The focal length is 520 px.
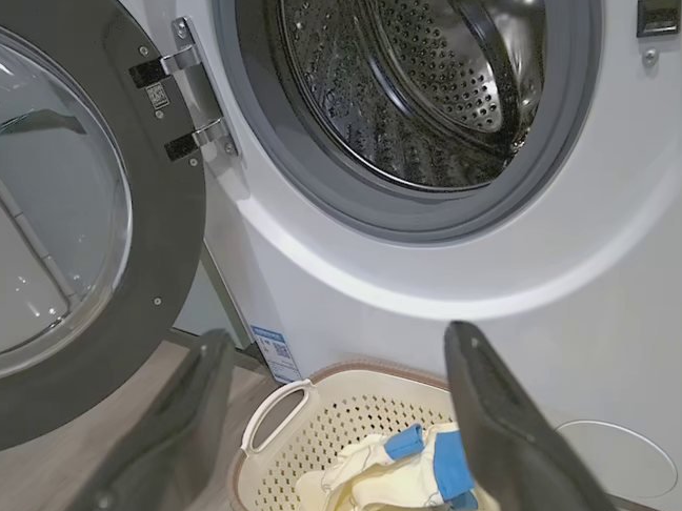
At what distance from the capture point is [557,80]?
13.20 inches

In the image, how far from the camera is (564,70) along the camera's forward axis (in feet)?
1.081

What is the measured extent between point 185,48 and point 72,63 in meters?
0.108

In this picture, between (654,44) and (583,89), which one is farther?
(583,89)

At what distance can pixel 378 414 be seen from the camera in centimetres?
63.2

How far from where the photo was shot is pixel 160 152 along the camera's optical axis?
0.508 metres

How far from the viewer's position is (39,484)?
2.677 feet

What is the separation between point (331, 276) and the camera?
0.576 metres

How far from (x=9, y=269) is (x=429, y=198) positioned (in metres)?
0.381

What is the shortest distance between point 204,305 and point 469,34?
0.542m

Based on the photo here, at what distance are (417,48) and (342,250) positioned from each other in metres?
0.337

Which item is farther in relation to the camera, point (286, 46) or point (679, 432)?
point (286, 46)

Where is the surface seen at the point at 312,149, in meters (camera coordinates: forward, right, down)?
(0.539, -0.030, -0.109)

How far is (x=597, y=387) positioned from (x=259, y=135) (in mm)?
398

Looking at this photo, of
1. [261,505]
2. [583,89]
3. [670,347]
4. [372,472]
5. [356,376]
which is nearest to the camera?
[583,89]

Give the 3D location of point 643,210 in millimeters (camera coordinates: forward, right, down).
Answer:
(342, 202, -30)

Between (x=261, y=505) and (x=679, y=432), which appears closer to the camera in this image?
(x=679, y=432)

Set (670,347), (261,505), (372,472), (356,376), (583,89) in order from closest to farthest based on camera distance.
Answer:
(583,89), (670,347), (372,472), (261,505), (356,376)

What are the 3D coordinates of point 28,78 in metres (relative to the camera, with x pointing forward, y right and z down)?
(0.422, -0.256, -0.145)

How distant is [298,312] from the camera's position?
0.655 m

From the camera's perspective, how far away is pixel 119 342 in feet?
1.717

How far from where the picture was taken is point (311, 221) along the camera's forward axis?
56.2 cm

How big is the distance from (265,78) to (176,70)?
8.6cm
